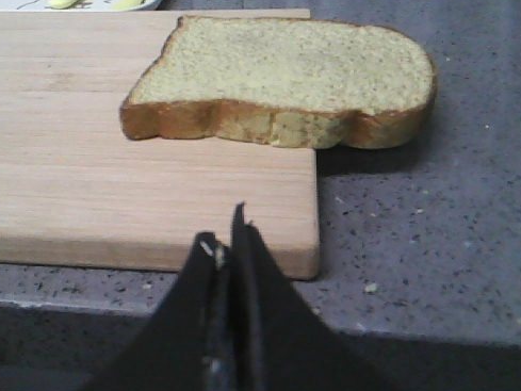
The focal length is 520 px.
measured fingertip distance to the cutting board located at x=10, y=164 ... 153 mm
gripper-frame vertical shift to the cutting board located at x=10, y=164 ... down: 27 mm
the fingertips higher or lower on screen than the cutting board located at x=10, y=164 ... lower
